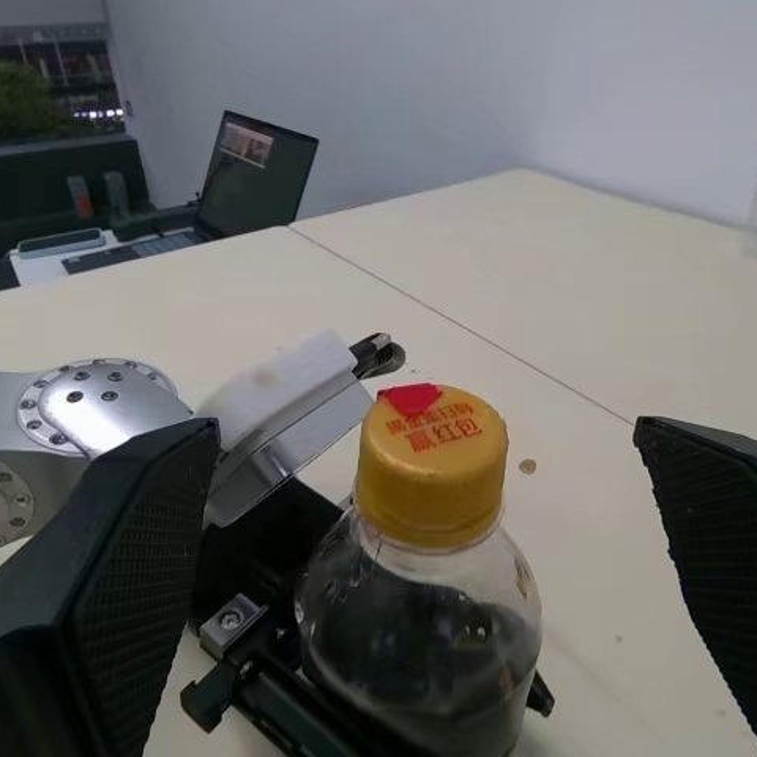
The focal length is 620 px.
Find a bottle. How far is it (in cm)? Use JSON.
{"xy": [420, 603], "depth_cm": 13.3}
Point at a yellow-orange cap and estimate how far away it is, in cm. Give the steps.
Position in the image: (432, 450)
Endpoints: (424, 545), (439, 385)
Apparent span = √((439 − 424)² + (545 − 385)²) = 161 px
Actual span ≈ 3.2 cm
Depth = focal length × actual span ÷ apparent span = 620 × 3.2 ÷ 161 = 12.3 cm
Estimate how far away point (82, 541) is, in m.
0.063
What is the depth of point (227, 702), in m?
0.186
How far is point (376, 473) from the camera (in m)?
0.115
